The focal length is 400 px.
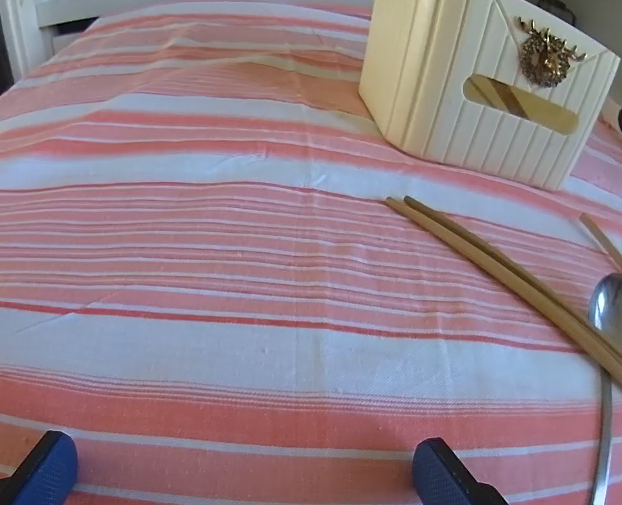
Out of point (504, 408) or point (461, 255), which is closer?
point (504, 408)

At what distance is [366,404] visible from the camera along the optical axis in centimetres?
11.9

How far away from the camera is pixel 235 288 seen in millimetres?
143

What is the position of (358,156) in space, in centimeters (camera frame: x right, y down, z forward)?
(2.9, -5.7, 23.0)

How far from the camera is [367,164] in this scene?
8.82 inches

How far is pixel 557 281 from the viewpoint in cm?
18.7

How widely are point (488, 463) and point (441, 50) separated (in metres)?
0.203

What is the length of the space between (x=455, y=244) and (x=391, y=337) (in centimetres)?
6.9

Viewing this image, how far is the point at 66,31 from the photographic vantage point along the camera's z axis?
0.541 metres

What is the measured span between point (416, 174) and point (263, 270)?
122 millimetres

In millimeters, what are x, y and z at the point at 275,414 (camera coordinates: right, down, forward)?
(-10, 47, 111)

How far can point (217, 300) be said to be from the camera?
0.453 ft

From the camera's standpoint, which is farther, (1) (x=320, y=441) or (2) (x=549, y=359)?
(2) (x=549, y=359)

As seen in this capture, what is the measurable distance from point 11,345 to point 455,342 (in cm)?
16.3

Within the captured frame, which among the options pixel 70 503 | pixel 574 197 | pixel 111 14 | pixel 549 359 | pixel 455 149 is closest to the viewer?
pixel 70 503

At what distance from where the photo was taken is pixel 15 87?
0.994 feet

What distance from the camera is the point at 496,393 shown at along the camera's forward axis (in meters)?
0.130

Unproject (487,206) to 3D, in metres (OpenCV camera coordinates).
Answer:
(0.104, -0.030, 0.220)

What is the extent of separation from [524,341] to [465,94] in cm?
14.6

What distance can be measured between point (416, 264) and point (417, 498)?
0.324ft

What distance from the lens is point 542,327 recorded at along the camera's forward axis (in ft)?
0.523

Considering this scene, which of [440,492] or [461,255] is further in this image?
[461,255]

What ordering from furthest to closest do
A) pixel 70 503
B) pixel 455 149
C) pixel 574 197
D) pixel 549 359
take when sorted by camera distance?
pixel 574 197
pixel 455 149
pixel 549 359
pixel 70 503
